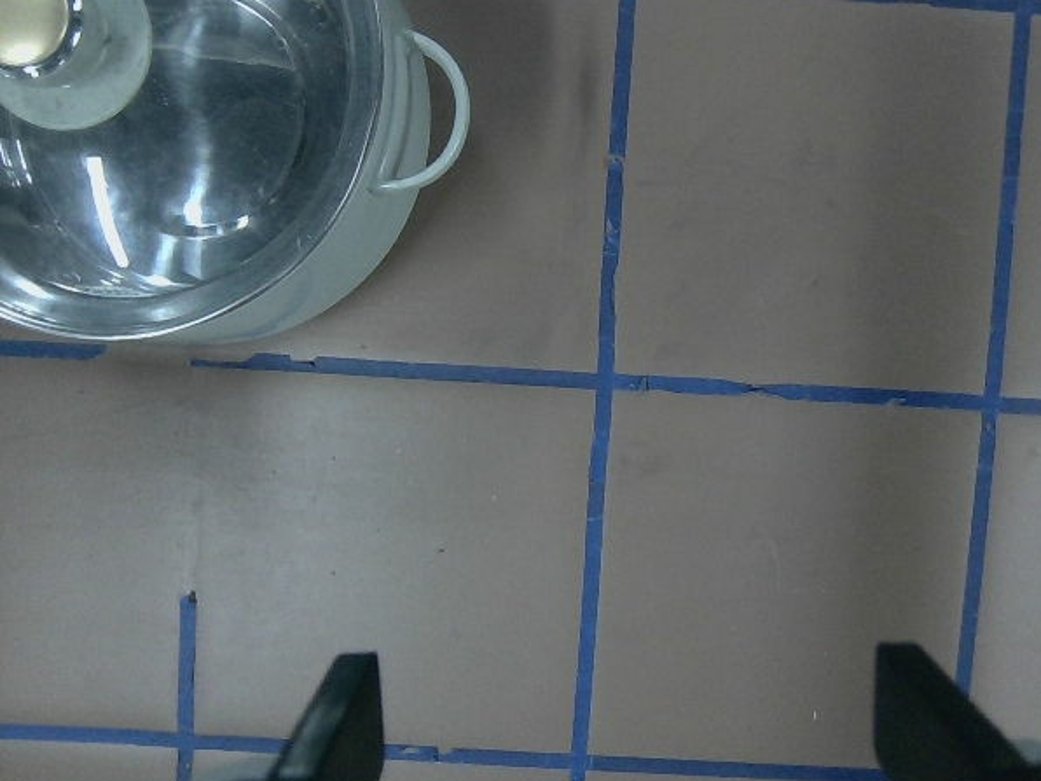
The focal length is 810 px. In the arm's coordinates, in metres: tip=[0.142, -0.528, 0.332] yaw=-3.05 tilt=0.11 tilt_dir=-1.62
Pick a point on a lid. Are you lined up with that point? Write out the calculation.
Lid: at (193, 96)
Going straight down, the gripper lands at: (576, 466)
Error right in the picture ≈ -0.184 m
Error up in the picture ≈ 0.197 m
Picture right, in the arm's axes = (cos(yaw), sin(yaw)) = (cos(-3.05), sin(-3.05)) = (-0.996, -0.091)
Picture up, in the arm's axes = (-sin(yaw), cos(yaw)) = (0.091, -0.996)
Move = error right × picture right + error up × picture up = -0.184 × (-0.996, -0.091) + 0.197 × (0.091, -0.996) = (0.201, -0.179) m
Target = tip + move = (0.142, -0.528) + (0.201, -0.179) = (0.343, -0.707) m
Length of the move = √(0.201² + (-0.179)²) = 0.269 m
Lined up (within 0.02 m)? 0.269 ≥ 0.02, so no
